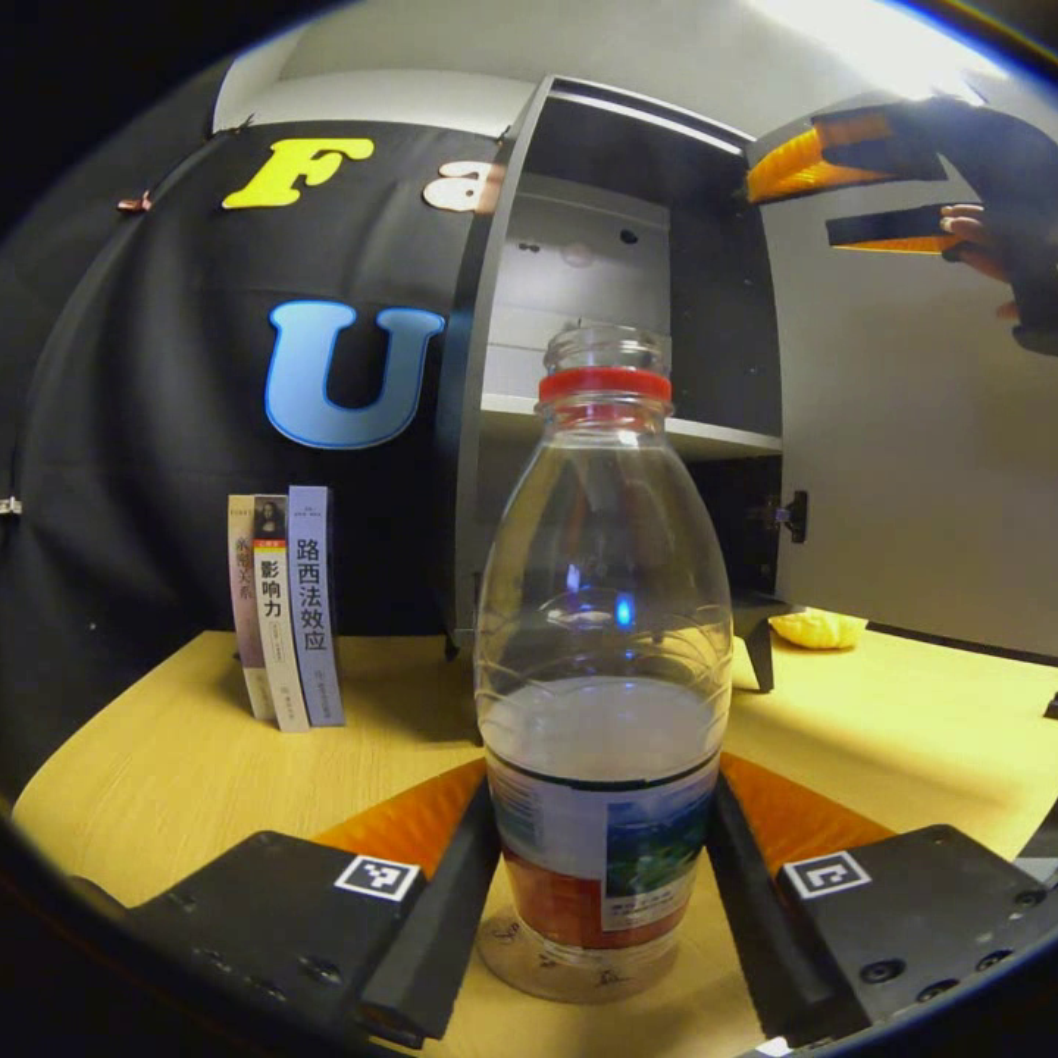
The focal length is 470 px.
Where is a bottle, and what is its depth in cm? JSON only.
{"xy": [603, 663], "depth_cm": 9.1}
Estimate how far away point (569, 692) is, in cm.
9.0
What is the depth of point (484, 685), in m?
0.100
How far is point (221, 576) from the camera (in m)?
0.579
